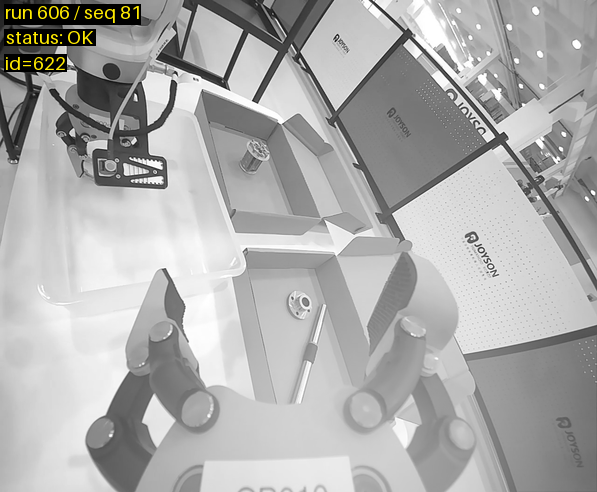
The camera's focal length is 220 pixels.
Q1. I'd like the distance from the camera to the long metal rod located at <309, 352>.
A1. Around 37.1 centimetres.

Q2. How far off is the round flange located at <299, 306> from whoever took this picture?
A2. Around 41.3 centimetres.

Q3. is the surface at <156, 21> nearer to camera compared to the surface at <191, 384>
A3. No.

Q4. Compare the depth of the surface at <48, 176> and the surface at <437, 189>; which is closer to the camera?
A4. The surface at <48, 176>.

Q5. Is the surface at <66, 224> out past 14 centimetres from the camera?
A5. Yes.

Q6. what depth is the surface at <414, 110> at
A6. Around 205.0 centimetres.

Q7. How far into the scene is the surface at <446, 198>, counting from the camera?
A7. Around 191.1 centimetres.

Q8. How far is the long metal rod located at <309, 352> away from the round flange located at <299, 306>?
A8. Around 7.9 centimetres.

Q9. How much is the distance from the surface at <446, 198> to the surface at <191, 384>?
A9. Around 234.4 centimetres.

